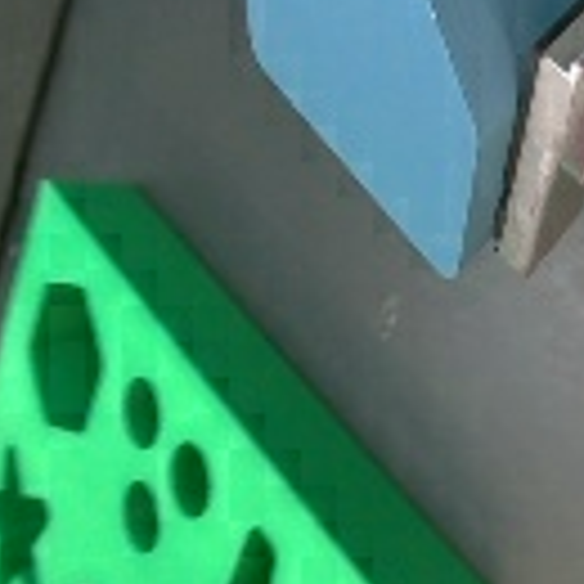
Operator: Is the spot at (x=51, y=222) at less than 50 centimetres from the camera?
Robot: yes
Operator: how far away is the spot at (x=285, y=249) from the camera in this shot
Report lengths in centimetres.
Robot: It's 30.6 centimetres away.
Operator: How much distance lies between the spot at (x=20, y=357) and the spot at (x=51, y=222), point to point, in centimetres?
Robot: The distance is about 5.3 centimetres.
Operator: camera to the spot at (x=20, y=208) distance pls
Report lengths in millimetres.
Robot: The camera is 425 millimetres from the spot at (x=20, y=208).
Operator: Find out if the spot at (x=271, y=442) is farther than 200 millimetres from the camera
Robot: yes
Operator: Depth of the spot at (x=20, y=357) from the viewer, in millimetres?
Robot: 341 millimetres or so.
